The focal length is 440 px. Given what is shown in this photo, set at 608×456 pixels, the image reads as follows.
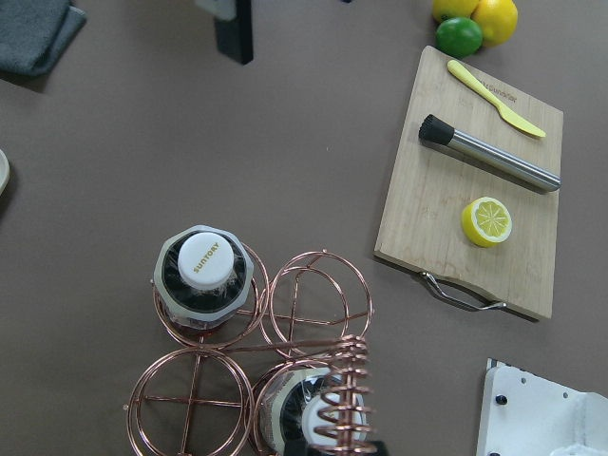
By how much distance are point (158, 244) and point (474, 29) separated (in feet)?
1.725

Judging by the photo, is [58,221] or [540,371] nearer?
[58,221]

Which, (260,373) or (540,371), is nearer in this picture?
(260,373)

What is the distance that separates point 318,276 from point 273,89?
0.241 metres

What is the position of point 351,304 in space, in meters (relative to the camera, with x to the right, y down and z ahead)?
(0.052, 0.082, 0.491)

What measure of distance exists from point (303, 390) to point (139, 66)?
0.407 m

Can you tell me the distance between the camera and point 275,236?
1.610 feet

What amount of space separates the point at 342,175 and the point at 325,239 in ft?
0.289

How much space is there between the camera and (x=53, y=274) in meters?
0.416

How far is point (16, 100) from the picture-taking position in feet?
1.497

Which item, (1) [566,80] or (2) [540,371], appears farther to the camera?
(1) [566,80]

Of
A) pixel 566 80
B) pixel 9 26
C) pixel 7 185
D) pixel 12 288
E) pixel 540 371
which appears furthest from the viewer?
pixel 566 80

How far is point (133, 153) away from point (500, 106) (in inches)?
19.65

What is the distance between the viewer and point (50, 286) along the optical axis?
1.351ft

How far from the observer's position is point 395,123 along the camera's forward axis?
58.9 centimetres

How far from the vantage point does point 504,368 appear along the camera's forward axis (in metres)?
0.508

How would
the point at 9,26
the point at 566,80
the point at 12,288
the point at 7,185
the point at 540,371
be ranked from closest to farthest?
1. the point at 12,288
2. the point at 7,185
3. the point at 9,26
4. the point at 540,371
5. the point at 566,80

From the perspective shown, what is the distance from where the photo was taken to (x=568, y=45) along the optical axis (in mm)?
752

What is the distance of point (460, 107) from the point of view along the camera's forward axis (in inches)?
24.17

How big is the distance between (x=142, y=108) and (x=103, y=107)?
4.0 centimetres

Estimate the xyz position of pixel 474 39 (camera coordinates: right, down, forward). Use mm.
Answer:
(244, -275, 634)

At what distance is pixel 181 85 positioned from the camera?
51.6cm

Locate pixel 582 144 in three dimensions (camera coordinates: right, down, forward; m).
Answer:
(0.431, -0.133, 0.682)
